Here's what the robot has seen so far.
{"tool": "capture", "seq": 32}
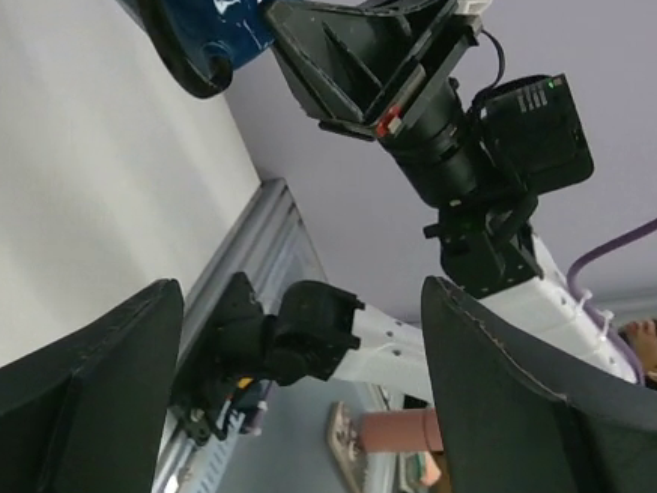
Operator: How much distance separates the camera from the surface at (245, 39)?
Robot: The depth at the surface at (245, 39) is 29.3 centimeters.
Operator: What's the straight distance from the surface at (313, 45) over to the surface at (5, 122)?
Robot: The distance from the surface at (313, 45) to the surface at (5, 122) is 24.5 centimeters.
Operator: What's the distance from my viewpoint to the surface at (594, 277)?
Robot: In camera coordinates, the surface at (594, 277) has a depth of 86.6 centimeters.
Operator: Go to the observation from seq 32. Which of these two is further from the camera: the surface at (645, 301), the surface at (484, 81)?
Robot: Between the surface at (645, 301) and the surface at (484, 81), the greater distance from the camera belongs to the surface at (645, 301).
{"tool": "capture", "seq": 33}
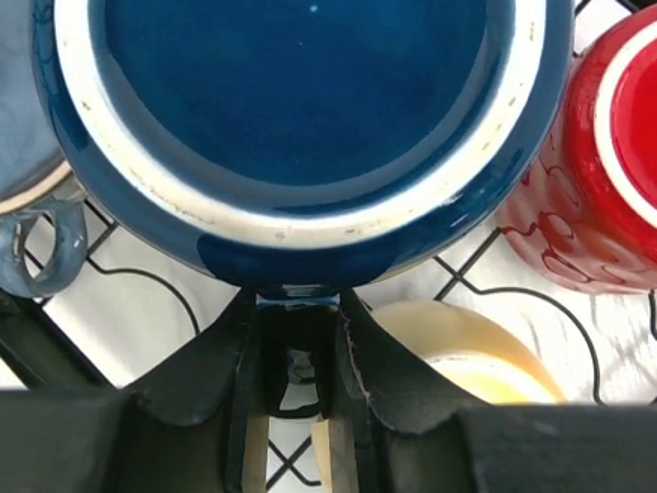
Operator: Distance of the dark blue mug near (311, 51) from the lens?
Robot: Looking through the camera, the dark blue mug near (311, 51) is about 8.5 centimeters away.
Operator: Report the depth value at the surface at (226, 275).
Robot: The surface at (226, 275) is at a depth of 8.4 centimeters.
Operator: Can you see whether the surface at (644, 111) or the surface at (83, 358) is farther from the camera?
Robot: Given the surface at (644, 111) and the surface at (83, 358), the farther one from the lens is the surface at (83, 358).
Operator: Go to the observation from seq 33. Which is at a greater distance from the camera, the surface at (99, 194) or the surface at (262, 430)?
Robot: Of the surface at (99, 194) and the surface at (262, 430), the more distant from the viewpoint is the surface at (262, 430).
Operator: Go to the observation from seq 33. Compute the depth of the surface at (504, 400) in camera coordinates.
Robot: Measured from the camera, the surface at (504, 400) is 14.2 centimeters away.
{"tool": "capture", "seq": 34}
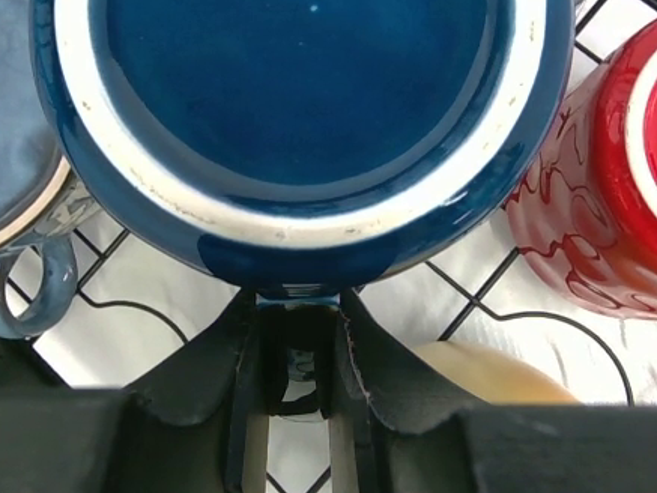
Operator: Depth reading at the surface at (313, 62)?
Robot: Seen from the camera, the surface at (313, 62) lies at a depth of 8.5 centimeters.
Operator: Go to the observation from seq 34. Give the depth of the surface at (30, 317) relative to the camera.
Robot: The depth of the surface at (30, 317) is 21.5 centimeters.
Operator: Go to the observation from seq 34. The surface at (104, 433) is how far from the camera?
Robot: Seen from the camera, the surface at (104, 433) lies at a depth of 3.4 centimeters.
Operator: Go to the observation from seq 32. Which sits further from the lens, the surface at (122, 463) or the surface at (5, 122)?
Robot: In terms of distance to the camera, between the surface at (5, 122) and the surface at (122, 463) the larger belongs to the surface at (5, 122).
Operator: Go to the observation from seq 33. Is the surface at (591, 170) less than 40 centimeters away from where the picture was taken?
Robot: Yes.
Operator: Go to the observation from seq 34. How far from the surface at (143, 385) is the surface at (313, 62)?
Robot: The direct distance between the surface at (313, 62) and the surface at (143, 385) works out to 5.2 centimeters.
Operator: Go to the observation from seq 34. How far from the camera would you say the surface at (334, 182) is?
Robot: The camera is separated from the surface at (334, 182) by 8.3 centimeters.
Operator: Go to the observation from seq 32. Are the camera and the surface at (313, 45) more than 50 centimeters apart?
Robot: No.
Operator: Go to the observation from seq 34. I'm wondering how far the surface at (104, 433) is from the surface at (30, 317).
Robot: Going straight from the surface at (30, 317) to the surface at (104, 433) covers 20.7 centimeters.
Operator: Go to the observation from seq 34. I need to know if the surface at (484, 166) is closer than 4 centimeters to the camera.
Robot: No.
